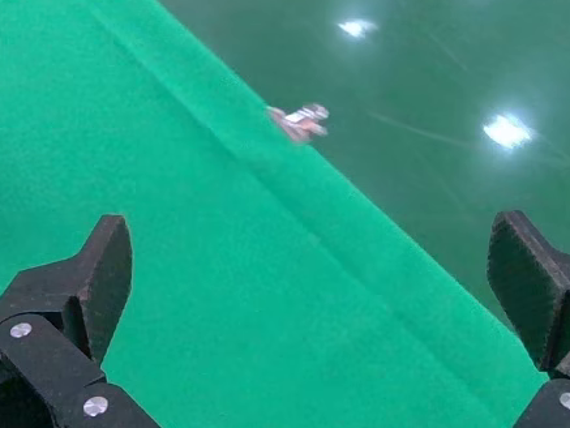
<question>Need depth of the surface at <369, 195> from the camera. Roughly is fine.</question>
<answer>25 in</answer>
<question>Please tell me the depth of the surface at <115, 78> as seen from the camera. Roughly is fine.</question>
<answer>27 in</answer>
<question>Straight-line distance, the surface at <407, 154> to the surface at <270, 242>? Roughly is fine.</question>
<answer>9 in</answer>
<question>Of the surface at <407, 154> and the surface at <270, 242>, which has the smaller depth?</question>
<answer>The surface at <270, 242></answer>
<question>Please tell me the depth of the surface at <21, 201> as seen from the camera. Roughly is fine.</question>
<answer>23 in</answer>
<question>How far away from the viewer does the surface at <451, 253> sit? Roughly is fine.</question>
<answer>23 in</answer>
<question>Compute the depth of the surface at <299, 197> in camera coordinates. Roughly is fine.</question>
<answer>23 in</answer>
